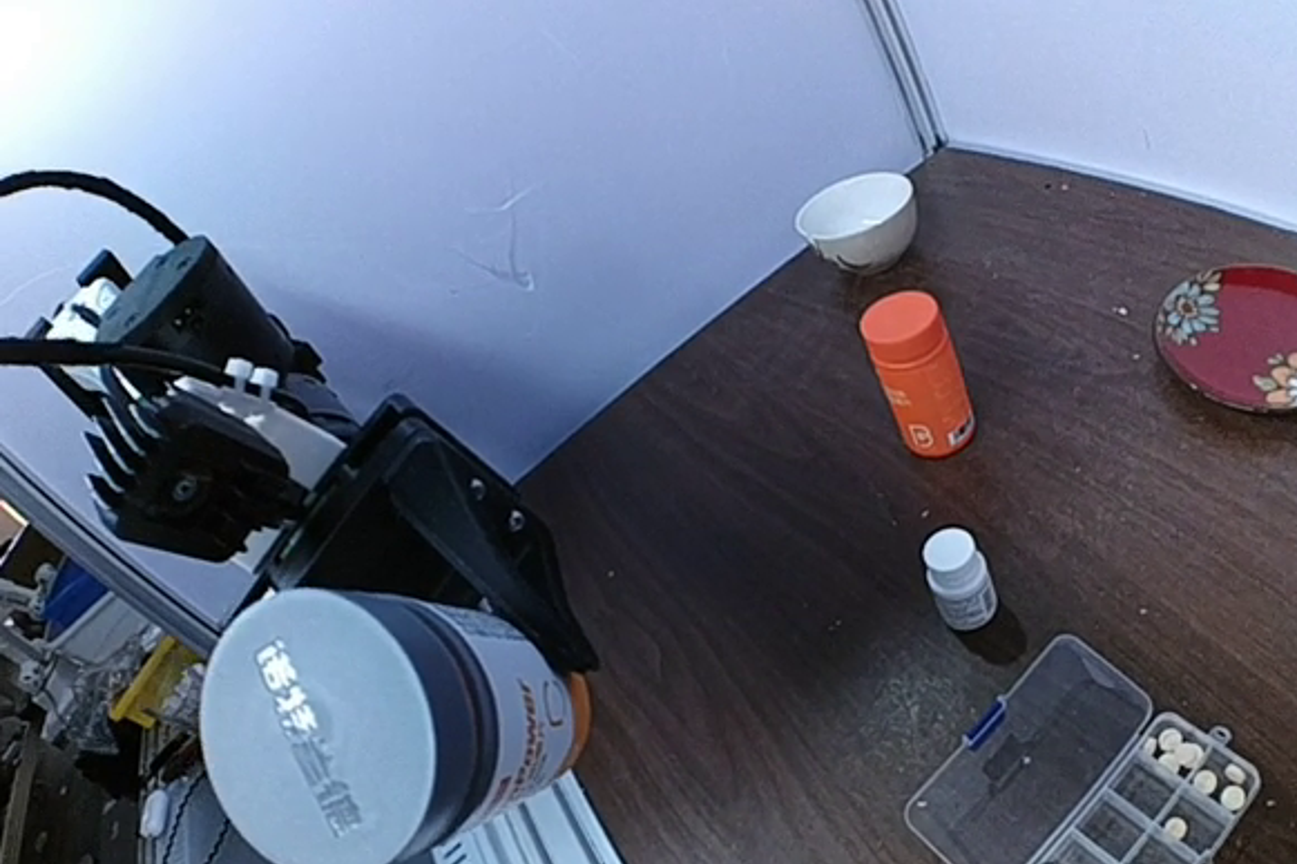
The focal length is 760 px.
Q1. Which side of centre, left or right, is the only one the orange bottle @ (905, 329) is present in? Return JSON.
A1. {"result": "right"}

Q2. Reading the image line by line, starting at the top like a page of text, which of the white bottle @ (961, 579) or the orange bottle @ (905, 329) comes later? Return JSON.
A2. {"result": "the white bottle"}

